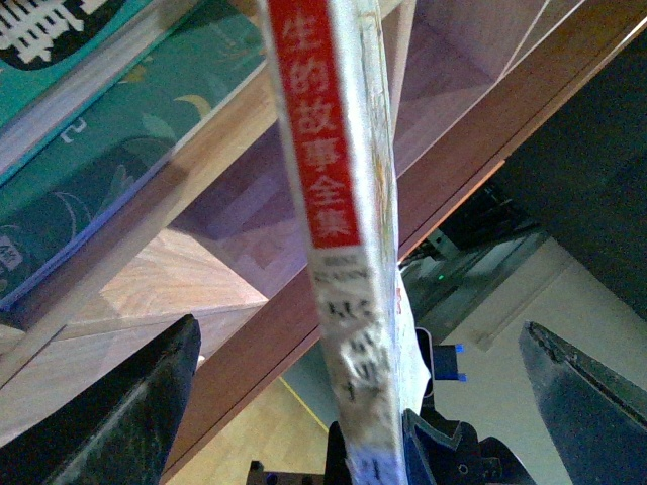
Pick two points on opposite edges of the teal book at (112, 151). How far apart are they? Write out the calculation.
Actual span ≈ 5.4 cm
Edge pixels: (80, 115), (142, 183)
Span in pixels = √((142 - 80)² + (183 - 115)²) = 92 px
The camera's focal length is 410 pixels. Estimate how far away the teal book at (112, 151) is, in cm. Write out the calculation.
Distance from the camera = focal length × actual span / span in pixels = 410 × 5.4 / 92 = 24.1 cm
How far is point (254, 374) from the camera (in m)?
0.91
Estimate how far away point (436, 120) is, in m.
0.79
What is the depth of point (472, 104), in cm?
78.7
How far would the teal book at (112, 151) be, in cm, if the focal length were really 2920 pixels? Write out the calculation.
Distance from the camera = focal length × actual span / span in pixels = 2920 × 5.4 / 92 = 171.4 cm
